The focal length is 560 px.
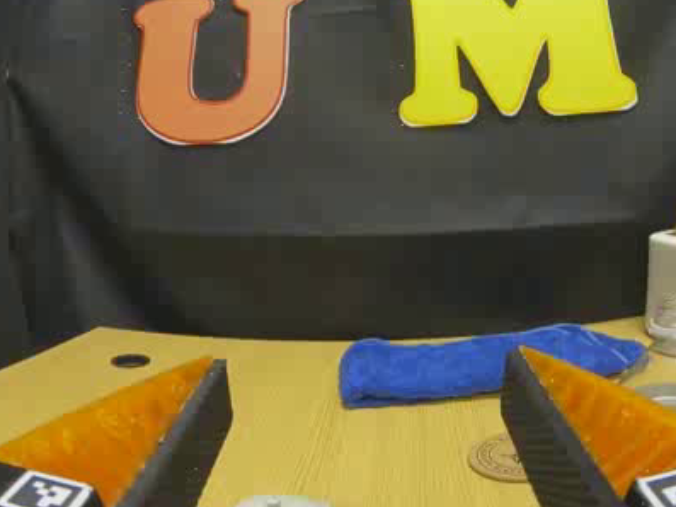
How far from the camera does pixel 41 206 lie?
3.004 feet

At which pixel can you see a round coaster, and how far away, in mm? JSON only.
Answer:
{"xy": [492, 458], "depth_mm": 425}

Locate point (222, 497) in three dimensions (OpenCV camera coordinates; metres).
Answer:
(-0.092, 0.227, 0.391)

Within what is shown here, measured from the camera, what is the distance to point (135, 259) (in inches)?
34.70

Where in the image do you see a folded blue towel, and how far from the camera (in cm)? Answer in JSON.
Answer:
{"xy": [482, 361], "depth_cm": 61.1}

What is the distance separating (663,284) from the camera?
23.57 inches

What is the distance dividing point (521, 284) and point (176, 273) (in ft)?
1.748

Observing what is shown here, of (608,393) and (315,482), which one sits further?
(315,482)

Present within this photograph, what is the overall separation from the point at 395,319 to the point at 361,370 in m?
0.183

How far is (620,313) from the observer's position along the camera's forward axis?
2.348 feet

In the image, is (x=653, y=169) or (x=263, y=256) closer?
(x=653, y=169)

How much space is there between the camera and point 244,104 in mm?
812

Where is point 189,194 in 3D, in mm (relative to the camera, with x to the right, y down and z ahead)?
(-236, -99, 840)

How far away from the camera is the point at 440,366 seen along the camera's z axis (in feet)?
2.028

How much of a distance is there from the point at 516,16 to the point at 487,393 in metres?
0.580

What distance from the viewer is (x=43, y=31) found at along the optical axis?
86.2 cm

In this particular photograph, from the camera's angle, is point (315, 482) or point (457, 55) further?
point (457, 55)

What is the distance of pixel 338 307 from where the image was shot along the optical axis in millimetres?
807

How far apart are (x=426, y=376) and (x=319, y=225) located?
1.012 ft
